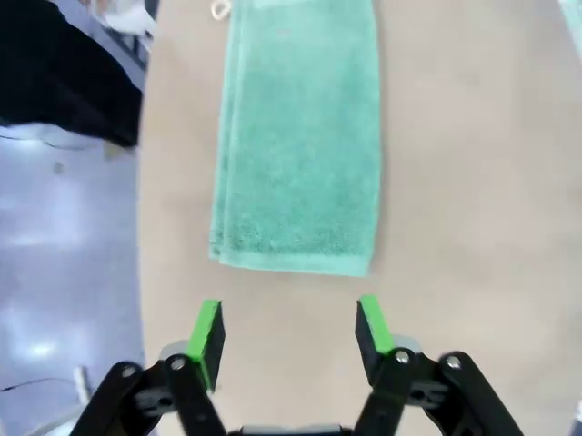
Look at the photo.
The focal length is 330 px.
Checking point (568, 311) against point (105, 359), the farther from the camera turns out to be point (105, 359).
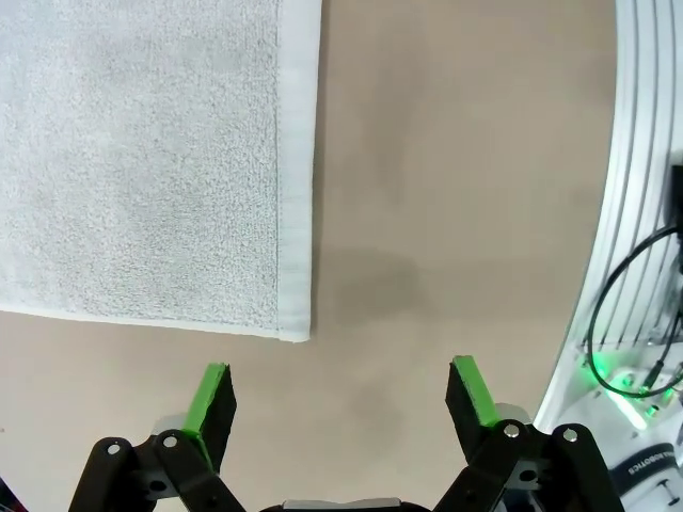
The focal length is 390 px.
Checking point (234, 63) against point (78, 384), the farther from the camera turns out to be point (78, 384).
